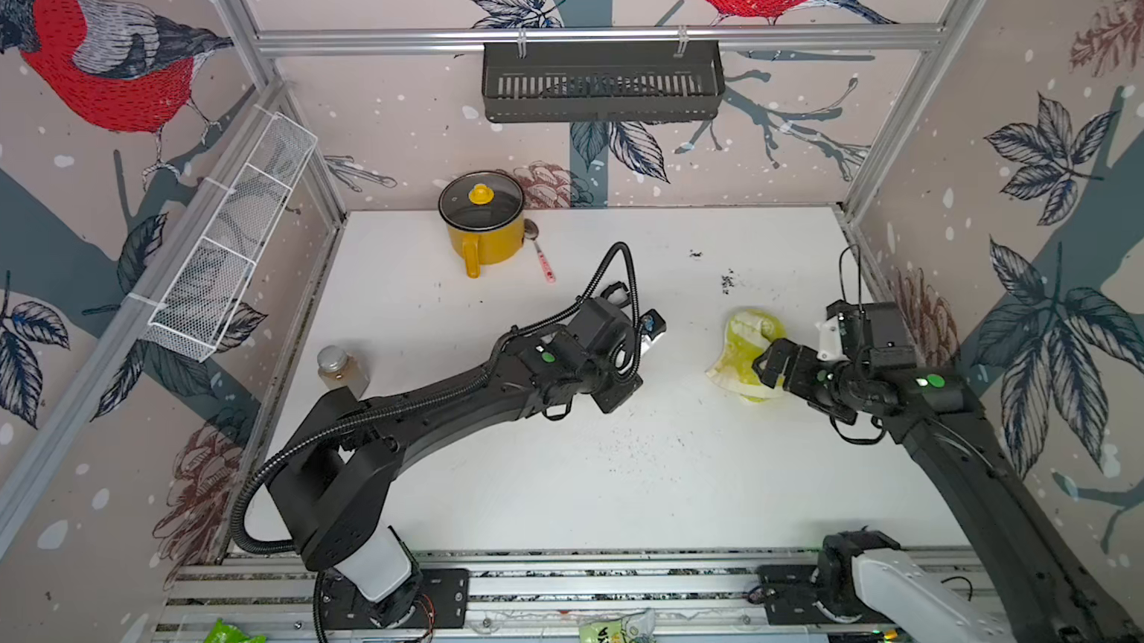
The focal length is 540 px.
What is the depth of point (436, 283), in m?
1.107
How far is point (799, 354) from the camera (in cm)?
70.5
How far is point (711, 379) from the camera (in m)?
0.959
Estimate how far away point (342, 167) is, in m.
1.175
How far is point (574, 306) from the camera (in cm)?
66.3
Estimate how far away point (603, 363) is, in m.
0.716
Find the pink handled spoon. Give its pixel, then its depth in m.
(531, 229), 1.187 m
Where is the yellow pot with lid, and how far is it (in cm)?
(481, 210), 108.7 cm
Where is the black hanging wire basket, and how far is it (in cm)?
(679, 80), 95.7 cm
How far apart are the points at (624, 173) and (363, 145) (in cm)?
56.3
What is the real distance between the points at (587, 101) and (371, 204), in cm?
56.4
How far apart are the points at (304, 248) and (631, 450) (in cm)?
81.4
